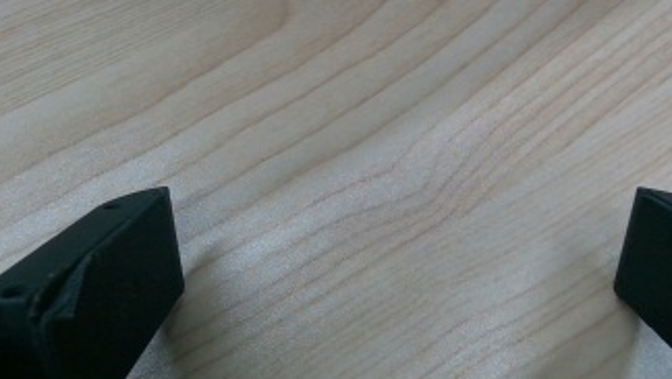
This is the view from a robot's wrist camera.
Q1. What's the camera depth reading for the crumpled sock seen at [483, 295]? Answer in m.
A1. no crumpled sock in this image

Q2. How far off is the wood table seen at [388, 162] from whoever took this picture? Answer in m.
A2. 0.145

Q3. What's the z-distance of the point at [492, 251] from the camera? Answer in m.
A3. 0.133

